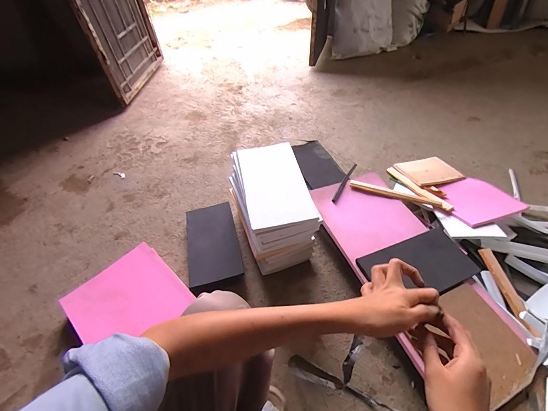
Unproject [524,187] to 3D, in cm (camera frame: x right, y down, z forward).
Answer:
(91.8, -6.5, 97.5)

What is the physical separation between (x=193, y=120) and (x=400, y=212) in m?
1.084

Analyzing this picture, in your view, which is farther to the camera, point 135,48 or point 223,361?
point 135,48

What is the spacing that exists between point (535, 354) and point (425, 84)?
1499 mm

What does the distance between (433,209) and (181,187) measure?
0.903 meters

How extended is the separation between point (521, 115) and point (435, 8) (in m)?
1.154

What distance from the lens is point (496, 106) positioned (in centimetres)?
134.5

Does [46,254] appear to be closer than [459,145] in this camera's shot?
Yes

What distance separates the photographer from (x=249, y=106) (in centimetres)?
144.3

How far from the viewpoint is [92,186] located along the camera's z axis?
1059 millimetres

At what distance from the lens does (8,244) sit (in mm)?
889

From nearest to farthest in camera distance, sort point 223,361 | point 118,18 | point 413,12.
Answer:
point 223,361, point 118,18, point 413,12

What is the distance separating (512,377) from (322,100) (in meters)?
1.313

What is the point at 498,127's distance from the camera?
1205mm

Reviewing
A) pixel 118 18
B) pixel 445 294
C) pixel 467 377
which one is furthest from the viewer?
pixel 118 18

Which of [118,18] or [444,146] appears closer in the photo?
[444,146]

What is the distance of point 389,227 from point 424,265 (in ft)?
0.461

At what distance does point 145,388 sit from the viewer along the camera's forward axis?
234mm

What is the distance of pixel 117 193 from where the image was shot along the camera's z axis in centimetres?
104.1

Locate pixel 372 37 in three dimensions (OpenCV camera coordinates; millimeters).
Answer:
(648, -1105, 1751)

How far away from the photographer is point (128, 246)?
87.2cm

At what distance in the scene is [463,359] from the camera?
25.8 centimetres

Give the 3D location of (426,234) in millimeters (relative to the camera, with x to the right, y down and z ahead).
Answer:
(415, 78, 722)
